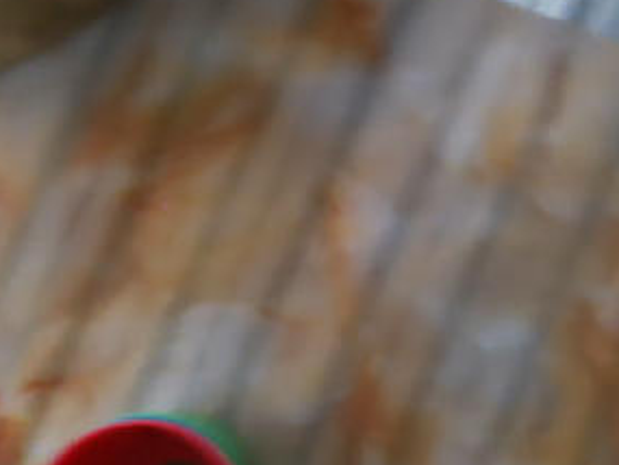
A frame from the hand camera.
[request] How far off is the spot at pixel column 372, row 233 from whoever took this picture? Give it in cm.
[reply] Approximately 44.9 cm
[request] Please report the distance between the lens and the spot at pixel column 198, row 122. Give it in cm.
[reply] Approximately 45.4 cm
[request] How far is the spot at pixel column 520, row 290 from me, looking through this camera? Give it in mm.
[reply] Approximately 446 mm
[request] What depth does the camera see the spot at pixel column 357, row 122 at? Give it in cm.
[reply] Approximately 45.3 cm
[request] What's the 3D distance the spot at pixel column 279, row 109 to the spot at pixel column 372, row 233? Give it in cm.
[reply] Approximately 7.1 cm
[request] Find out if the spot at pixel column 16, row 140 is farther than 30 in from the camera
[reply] No
